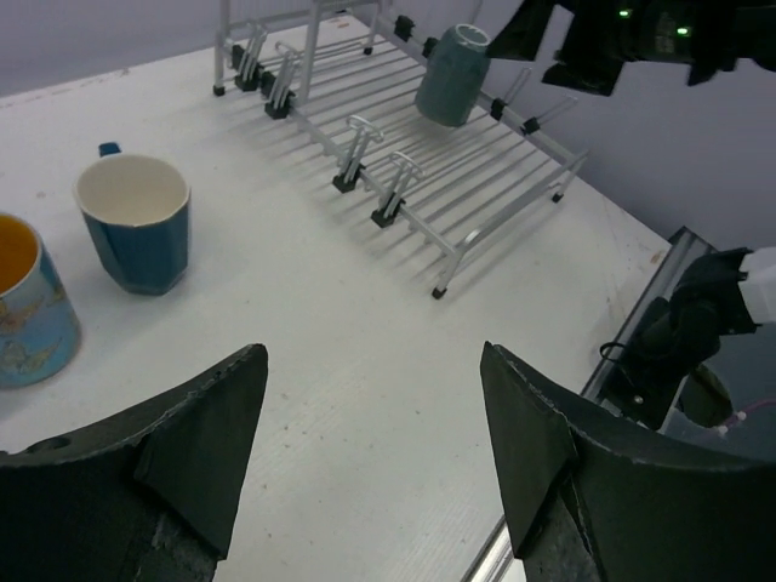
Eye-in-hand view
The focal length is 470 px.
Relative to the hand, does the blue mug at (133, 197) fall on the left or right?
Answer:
Confirmed: left.
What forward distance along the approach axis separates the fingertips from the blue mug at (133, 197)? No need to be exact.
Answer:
9 in.
